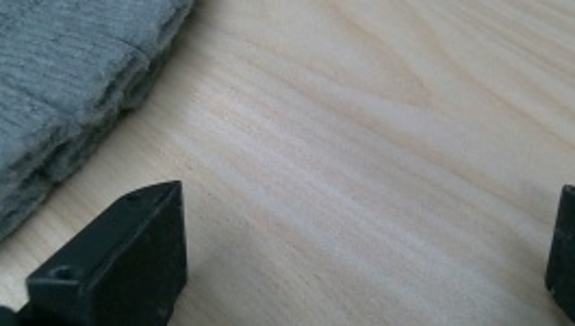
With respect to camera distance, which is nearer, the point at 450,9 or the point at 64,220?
the point at 64,220

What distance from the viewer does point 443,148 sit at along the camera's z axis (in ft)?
0.383

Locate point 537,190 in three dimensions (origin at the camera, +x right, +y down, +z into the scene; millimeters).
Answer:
(60, 7, 109)

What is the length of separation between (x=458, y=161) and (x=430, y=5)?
2.18 inches

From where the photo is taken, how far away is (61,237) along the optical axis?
11.1cm

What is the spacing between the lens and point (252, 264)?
0.105m

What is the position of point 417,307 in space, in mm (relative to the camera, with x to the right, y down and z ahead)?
(28, 31, 98)

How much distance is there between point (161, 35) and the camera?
0.407 feet

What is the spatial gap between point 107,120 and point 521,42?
0.381 ft

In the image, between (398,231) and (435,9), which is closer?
(398,231)

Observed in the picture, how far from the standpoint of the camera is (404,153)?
0.117 meters

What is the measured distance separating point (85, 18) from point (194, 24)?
3.1cm

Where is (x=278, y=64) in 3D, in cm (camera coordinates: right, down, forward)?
(-0.2, -2.8, 13.3)

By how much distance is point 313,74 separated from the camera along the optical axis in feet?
0.430

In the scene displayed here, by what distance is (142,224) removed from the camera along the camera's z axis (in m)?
0.074

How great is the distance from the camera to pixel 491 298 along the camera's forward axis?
3.83 inches

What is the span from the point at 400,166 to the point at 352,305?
0.119 feet

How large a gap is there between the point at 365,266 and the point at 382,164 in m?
0.027

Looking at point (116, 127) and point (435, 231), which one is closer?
point (435, 231)

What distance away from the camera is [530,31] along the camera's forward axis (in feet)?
0.443

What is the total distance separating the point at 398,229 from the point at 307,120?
0.037 m
